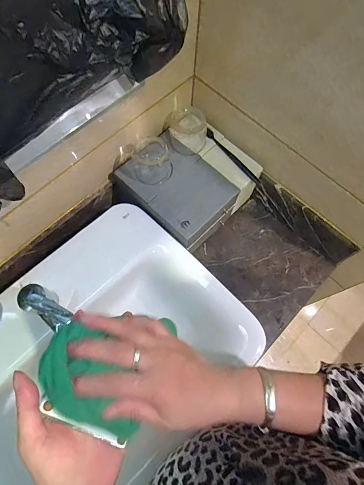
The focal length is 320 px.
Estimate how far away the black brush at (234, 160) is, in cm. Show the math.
Opposite edges: (206, 130), (260, 184)
Actual size across the line of sight ≈ 17.4 cm
Apparent size = √((260 − 206)² + (184 − 130)²) = 76 px
Distance = focal length × actual size ÷ apparent size = 320 × 17.4 ÷ 76 = 73.3 cm
